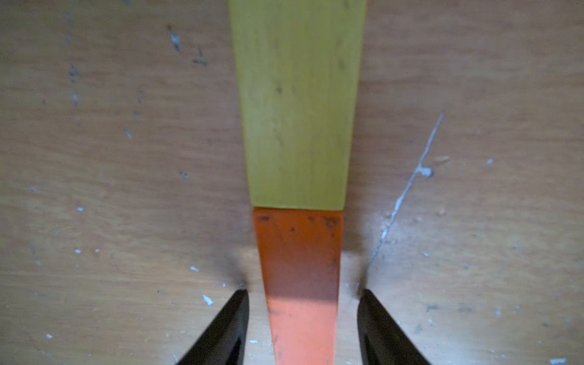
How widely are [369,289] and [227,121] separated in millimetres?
88

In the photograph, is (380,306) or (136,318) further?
(136,318)

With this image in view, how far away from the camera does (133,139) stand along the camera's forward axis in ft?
0.227

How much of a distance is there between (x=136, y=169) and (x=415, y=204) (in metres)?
0.101

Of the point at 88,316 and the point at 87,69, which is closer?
the point at 87,69

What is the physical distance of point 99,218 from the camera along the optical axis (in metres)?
0.084

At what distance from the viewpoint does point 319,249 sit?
0.235 ft

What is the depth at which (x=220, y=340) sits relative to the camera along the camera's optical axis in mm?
65

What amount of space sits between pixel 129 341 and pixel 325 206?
0.148 metres

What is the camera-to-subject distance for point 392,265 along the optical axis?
8.7cm

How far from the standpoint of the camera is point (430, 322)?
102 millimetres

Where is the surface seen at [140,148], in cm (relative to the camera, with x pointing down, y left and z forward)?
(-1.2, 5.5, 7.0)

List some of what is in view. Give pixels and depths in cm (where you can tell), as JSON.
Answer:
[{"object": "table", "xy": [110, 158], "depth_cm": 7.2}, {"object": "orange block", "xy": [300, 253], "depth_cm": 7.3}, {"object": "yellow-green block", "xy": [297, 110]}]

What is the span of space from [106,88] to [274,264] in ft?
0.248

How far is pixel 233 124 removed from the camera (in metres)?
0.065

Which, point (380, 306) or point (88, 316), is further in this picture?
point (88, 316)

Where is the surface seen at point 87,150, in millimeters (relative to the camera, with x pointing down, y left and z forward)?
(-11, 74, 72)

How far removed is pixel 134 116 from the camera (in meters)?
0.066
